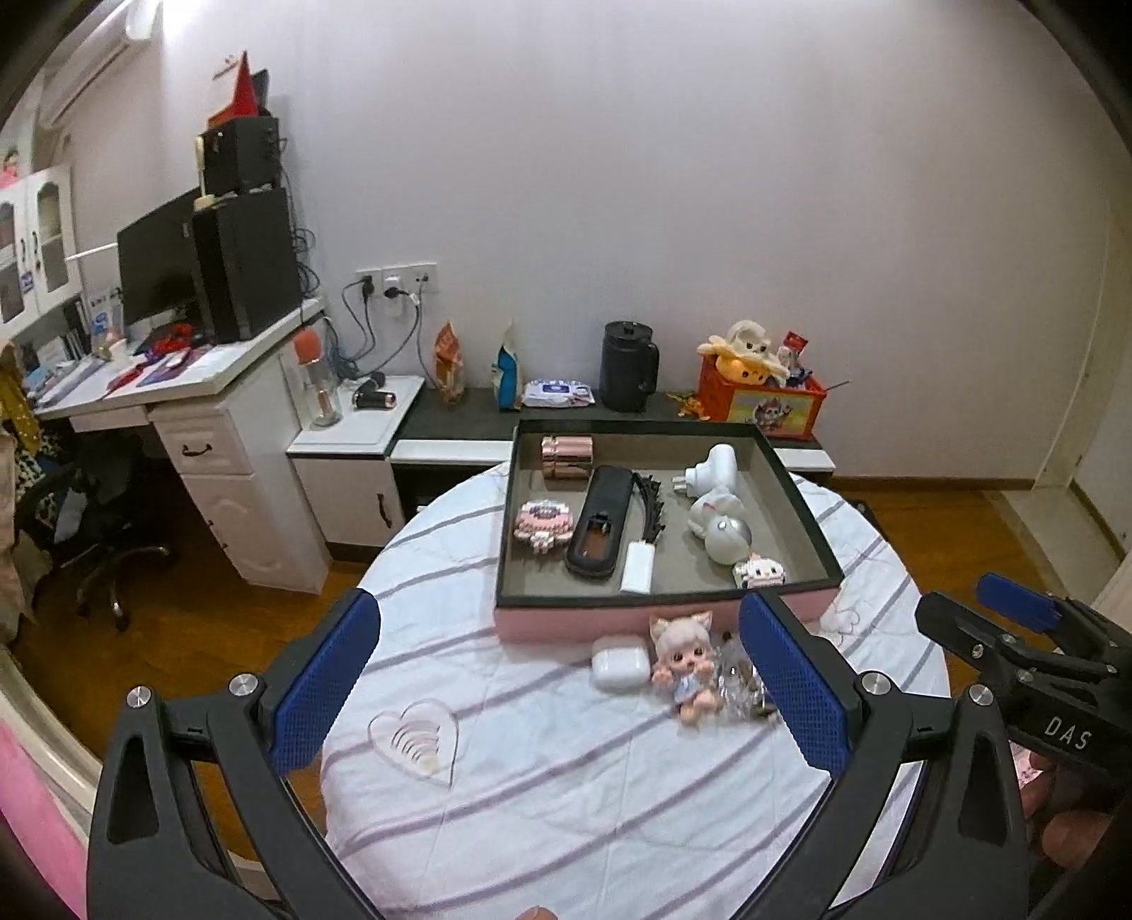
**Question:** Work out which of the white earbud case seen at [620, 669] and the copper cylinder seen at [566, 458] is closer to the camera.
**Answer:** white earbud case

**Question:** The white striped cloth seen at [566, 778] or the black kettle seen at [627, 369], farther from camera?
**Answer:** black kettle

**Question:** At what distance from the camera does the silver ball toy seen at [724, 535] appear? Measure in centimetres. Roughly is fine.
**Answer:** 35

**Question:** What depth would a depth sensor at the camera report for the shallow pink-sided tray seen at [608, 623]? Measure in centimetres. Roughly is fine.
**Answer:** 30

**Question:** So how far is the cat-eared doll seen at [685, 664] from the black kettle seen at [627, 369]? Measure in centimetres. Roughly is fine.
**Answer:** 94

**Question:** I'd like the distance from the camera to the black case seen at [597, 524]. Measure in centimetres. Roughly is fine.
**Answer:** 40

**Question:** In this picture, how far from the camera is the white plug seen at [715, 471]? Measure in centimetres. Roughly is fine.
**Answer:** 42

